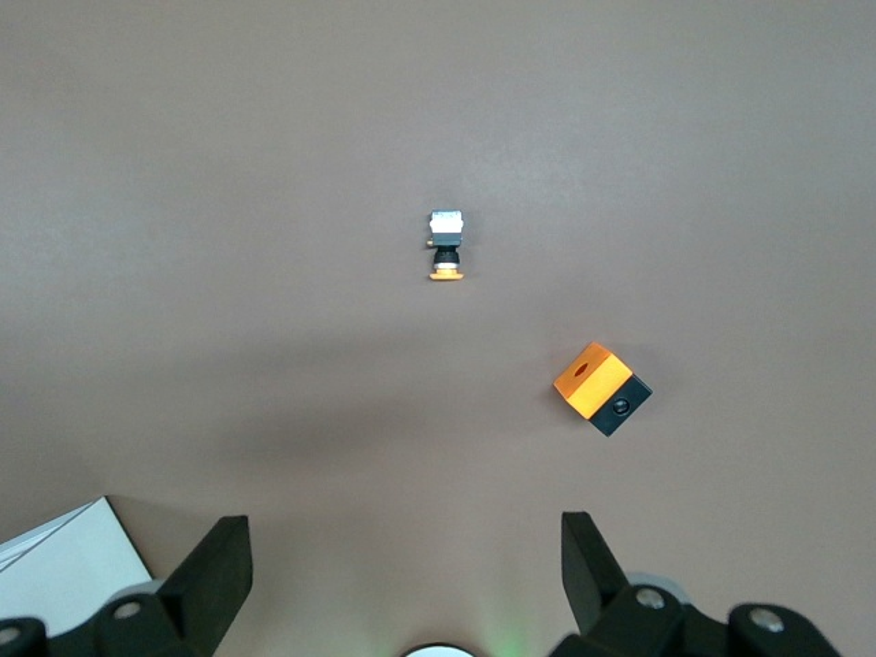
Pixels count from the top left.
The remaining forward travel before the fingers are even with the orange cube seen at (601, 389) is 16in.
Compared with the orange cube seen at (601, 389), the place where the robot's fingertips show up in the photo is lower.
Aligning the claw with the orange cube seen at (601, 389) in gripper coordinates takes 7in right and 2in down.
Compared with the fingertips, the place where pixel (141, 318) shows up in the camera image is higher.
